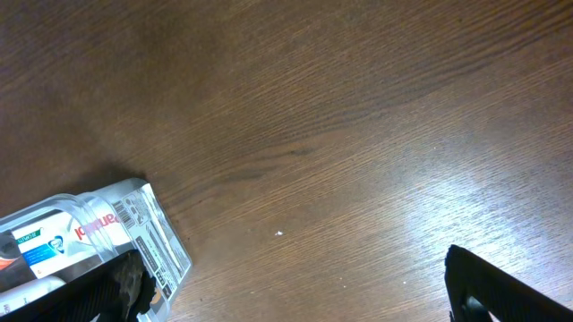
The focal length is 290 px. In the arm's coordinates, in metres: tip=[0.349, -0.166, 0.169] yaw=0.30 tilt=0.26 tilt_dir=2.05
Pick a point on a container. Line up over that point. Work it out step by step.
Container: pixel (64, 235)
Where the gripper would land: (293, 163)
Error right in the picture ≈ -0.207 m
Error up in the picture ≈ -0.064 m
Picture right, in the arm's axes = (cos(yaw), sin(yaw)) = (cos(0.30), sin(0.30)) = (0.955, 0.296)
Picture up, in the arm's axes = (-sin(yaw), cos(yaw)) = (-0.296, 0.955)
Move = error right × picture right + error up × picture up = -0.207 × (0.955, 0.296) + (-0.064) × (-0.296, 0.955) = (-0.179, -0.122) m
New position = tip + move = (0.349, -0.166) + (-0.179, -0.122) = (0.170, -0.288) m
Distance to move = √((-0.179)² + (-0.122)²) = 0.217 m
Lined up to begin with (within 0.02 m)? 0.217 ≥ 0.02, so no
